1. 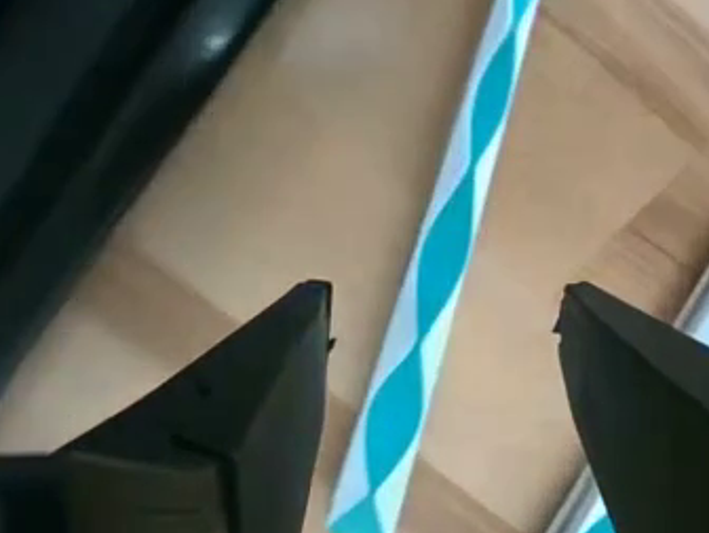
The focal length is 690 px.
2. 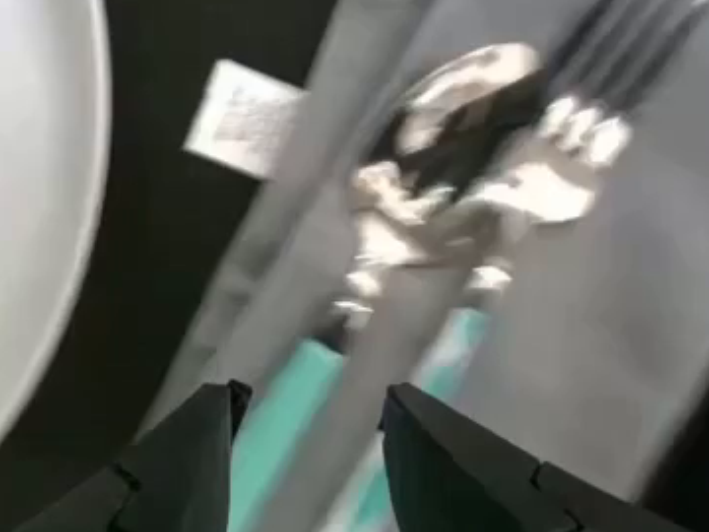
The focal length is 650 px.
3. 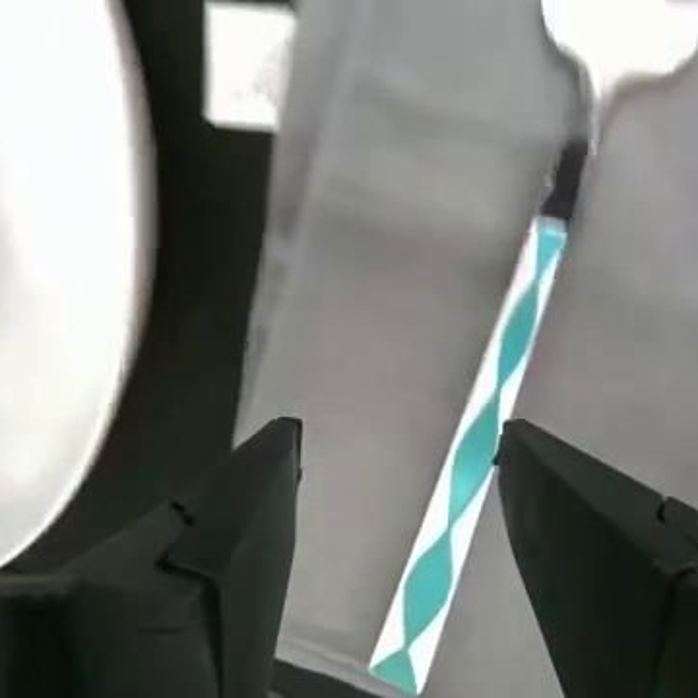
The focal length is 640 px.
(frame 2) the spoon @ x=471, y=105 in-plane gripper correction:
right by 0.045 m, up by 0.048 m
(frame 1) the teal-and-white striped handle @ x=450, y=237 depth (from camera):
0.133 m
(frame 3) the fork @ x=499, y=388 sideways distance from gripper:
right by 0.024 m
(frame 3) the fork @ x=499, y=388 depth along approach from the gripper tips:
0.039 m
